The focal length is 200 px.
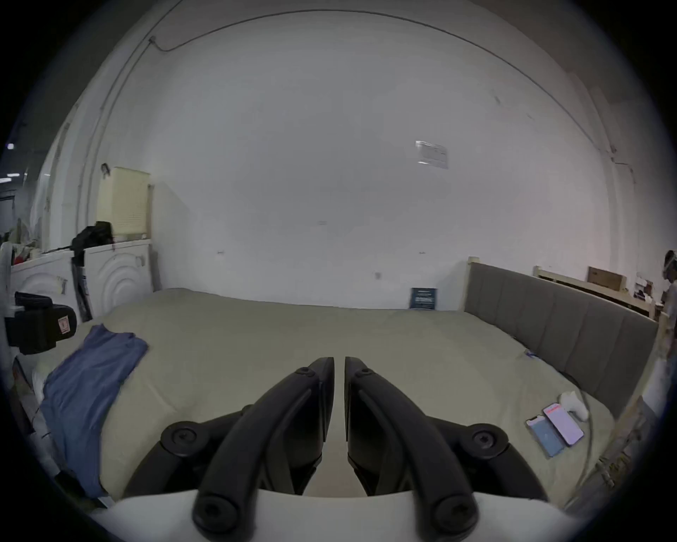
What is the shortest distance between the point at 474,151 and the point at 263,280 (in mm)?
1647

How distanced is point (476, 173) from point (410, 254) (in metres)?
0.772

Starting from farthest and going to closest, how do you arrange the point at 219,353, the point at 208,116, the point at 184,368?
1. the point at 208,116
2. the point at 219,353
3. the point at 184,368

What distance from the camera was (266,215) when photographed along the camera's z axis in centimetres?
107.8

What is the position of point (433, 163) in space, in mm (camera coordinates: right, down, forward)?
(587, -671, 1039)

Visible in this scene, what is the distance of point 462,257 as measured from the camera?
3.722 ft

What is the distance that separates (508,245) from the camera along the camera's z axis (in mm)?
1123

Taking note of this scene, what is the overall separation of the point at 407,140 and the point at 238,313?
135.5 cm

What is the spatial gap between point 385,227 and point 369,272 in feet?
0.898

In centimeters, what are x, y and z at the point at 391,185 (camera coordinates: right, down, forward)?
(30.6, -49.3, 106.4)

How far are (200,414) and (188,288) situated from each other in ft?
3.744

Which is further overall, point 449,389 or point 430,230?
point 430,230

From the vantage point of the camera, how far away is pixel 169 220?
1.064m

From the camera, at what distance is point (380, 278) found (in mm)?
1148

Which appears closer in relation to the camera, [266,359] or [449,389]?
[449,389]

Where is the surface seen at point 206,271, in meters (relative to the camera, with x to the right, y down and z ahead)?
(-0.856, -0.002, 1.126)

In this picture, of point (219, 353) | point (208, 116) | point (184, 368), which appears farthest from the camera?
point (208, 116)

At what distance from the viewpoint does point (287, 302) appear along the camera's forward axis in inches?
45.90

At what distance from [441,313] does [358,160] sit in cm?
99.6

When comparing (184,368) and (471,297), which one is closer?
(184,368)

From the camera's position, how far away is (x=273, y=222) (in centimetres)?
108.6

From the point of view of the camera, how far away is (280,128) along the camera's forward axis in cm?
98.4

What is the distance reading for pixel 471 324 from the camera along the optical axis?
0.833 meters
